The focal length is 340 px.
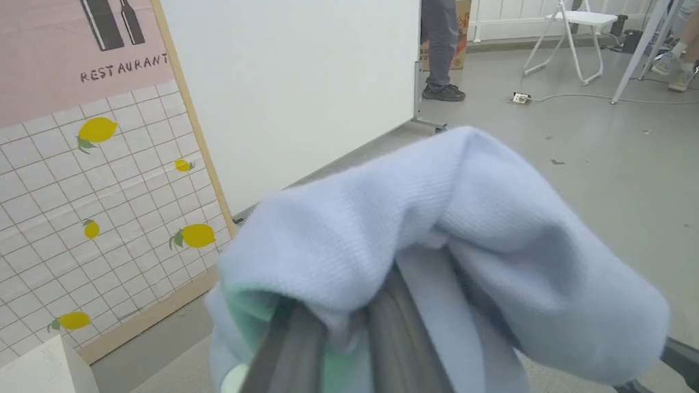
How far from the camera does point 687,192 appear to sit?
4.508ft

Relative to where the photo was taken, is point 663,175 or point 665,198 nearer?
point 665,198

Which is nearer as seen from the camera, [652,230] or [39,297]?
[39,297]

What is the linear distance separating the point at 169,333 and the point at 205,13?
2.871ft

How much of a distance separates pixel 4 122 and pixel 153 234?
37.4 centimetres

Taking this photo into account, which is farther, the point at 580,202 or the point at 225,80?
the point at 580,202

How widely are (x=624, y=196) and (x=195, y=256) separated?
5.357 feet

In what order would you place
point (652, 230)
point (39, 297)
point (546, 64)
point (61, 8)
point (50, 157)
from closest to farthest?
point (61, 8) → point (50, 157) → point (39, 297) → point (652, 230) → point (546, 64)

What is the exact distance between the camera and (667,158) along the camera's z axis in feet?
5.222

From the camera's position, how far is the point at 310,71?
119.2cm

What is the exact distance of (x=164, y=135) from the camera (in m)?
0.746

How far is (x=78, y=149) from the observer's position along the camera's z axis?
0.628 metres

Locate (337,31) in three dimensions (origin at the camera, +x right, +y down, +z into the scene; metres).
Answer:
(-0.043, -0.605, 1.207)

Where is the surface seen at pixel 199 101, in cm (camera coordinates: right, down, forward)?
(-42.8, -27.4, 92.8)

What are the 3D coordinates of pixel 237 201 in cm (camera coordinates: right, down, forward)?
(-39.8, 1.8, 116.3)

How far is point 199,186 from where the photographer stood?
0.856 metres

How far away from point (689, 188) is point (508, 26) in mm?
2420

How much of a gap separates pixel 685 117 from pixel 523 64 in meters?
1.287

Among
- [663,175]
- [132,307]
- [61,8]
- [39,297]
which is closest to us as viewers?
[61,8]

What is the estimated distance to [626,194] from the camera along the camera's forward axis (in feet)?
4.539

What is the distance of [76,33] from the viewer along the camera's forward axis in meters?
0.568

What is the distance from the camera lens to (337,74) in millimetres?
1287

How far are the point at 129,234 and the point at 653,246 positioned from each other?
161.1cm
